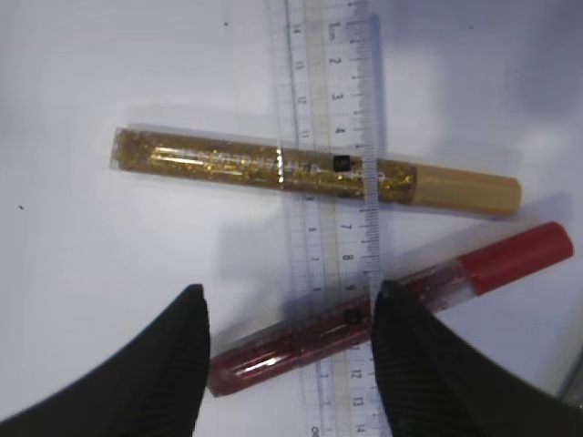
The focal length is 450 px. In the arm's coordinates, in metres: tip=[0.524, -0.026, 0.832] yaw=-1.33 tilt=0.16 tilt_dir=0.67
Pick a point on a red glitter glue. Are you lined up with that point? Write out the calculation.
Red glitter glue: pixel (333, 331)
Spot straight below the gripper: (294, 244)
Gap right in the picture ≈ 0.013 m
Gap up in the picture ≈ -0.025 m
Picture right, in the arm's axes = (cos(yaw), sin(yaw)) = (cos(-1.33), sin(-1.33)) = (0.238, -0.971)
Picture up, in the arm's axes = (-sin(yaw), cos(yaw)) = (0.971, 0.238)
Move = gap right × picture right + gap up × picture up = 0.013 × (0.238, -0.971) + (-0.025) × (0.971, 0.238) = (-0.021, -0.019) m
Target = tip + move = (0.524, -0.026) + (-0.021, -0.019) = (0.503, -0.045) m
Distance to move = √((-0.021)² + (-0.019)²) = 0.028 m
Lined up (within 0.02 m)? 0.028 ≥ 0.02, so no
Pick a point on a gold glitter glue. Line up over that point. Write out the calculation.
Gold glitter glue: pixel (310, 169)
Spot straight below the gripper: (294, 244)
Gap right in the picture ≈ 0.005 m
Gap up in the picture ≈ 0.029 m
Picture right, in the arm's axes = (cos(yaw), sin(yaw)) = (cos(-1.33), sin(-1.33)) = (0.238, -0.971)
Picture up, in the arm's axes = (-sin(yaw), cos(yaw)) = (0.971, 0.238)
Move = gap right × picture right + gap up × picture up = 0.005 × (0.238, -0.971) + 0.029 × (0.971, 0.238) = (0.029, 0.002) m
Target = tip + move = (0.524, -0.026) + (0.029, 0.002) = (0.553, -0.024) m
Distance to move = √(0.029² + 0.002²) = 0.029 m
Lined up to begin with (within 0.02 m)? 0.029 ≥ 0.02, so no
